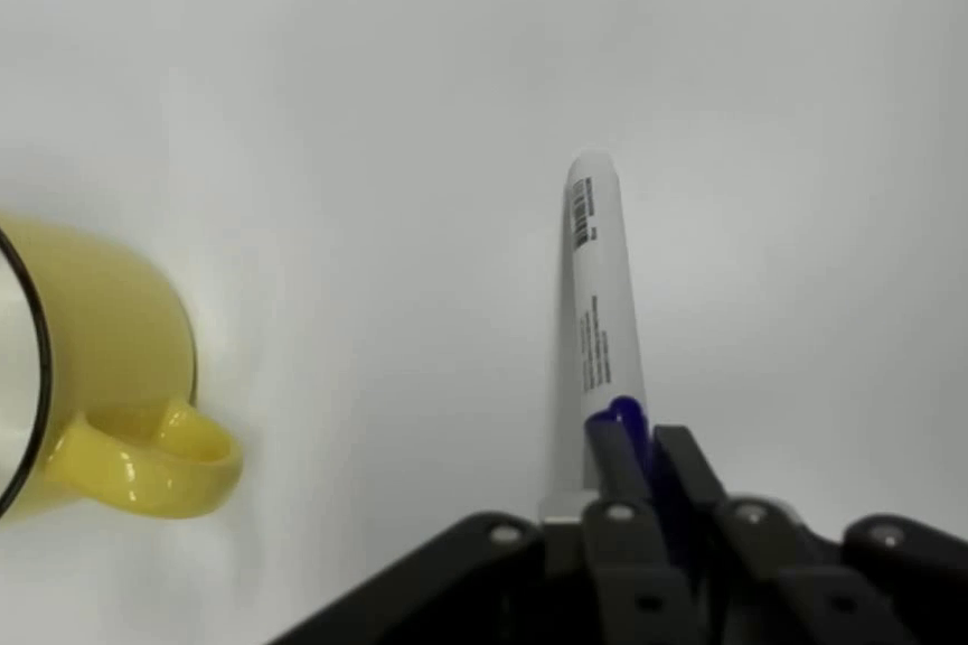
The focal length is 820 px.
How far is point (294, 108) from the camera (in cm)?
26.7
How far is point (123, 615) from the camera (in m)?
0.280
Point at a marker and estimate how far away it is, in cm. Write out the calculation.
Pixel: (608, 343)
Edges: (576, 314), (634, 308)
Apparent size = √((634 - 576)² + (314 - 308)²) = 58 px
Real size ≈ 1.5 cm
Distance = focal length · real size / apparent size = 820 · 1.5 / 58 = 21.2 cm
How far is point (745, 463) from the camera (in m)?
0.256
